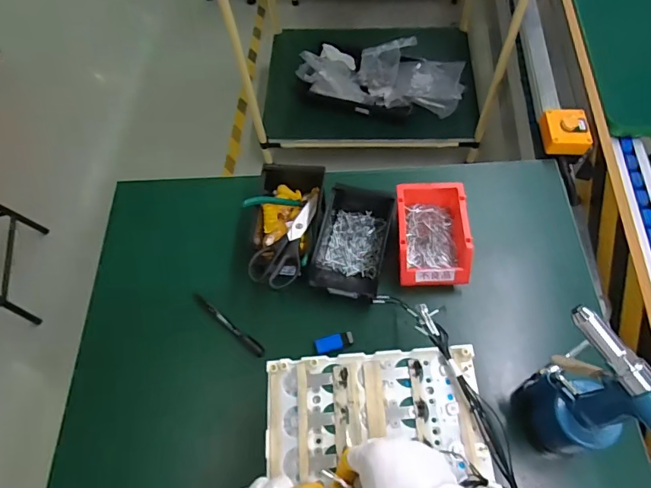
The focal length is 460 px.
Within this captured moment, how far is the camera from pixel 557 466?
612 mm

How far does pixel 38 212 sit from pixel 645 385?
2091 mm

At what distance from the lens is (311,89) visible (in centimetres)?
184.6

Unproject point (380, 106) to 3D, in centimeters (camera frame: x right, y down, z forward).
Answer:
(21.8, -53.7, 178.9)

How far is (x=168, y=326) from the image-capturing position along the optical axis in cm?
79.9

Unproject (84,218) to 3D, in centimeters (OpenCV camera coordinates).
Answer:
(-99.3, -10.6, 196.7)

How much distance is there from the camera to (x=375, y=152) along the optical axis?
1.866m

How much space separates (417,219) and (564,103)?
58.3 cm

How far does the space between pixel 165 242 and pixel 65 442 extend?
0.348 m

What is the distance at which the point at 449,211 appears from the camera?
2.530 feet

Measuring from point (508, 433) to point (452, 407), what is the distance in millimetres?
208

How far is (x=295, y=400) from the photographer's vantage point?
0.523 meters

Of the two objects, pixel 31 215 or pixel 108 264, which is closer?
pixel 108 264

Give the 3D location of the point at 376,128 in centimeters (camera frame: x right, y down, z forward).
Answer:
(20.7, -45.9, 182.4)

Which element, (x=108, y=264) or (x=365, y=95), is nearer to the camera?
(x=108, y=264)

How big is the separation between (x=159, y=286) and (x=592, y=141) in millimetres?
833

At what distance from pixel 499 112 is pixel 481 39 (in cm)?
70.8

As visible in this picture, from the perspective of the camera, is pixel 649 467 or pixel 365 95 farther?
pixel 365 95

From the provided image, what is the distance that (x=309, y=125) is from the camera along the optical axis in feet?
6.140

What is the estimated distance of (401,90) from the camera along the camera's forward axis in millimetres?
1827

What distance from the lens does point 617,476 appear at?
596mm

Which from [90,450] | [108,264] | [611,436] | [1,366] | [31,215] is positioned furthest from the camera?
[31,215]

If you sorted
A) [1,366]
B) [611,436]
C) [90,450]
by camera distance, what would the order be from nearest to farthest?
[611,436], [90,450], [1,366]
